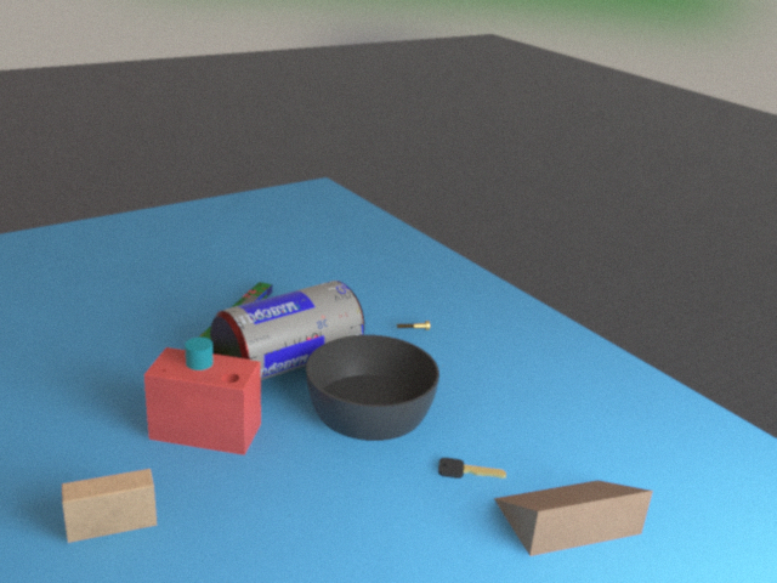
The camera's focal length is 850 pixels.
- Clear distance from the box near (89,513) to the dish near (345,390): 144 millimeters
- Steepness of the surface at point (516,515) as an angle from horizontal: 90 degrees
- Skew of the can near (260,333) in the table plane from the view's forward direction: 51 degrees
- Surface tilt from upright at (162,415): 0 degrees
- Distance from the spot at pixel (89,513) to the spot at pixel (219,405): 119 millimeters
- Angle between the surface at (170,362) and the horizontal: 0 degrees
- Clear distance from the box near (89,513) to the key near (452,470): 205 millimeters
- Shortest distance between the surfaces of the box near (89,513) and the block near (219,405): 70 millimeters
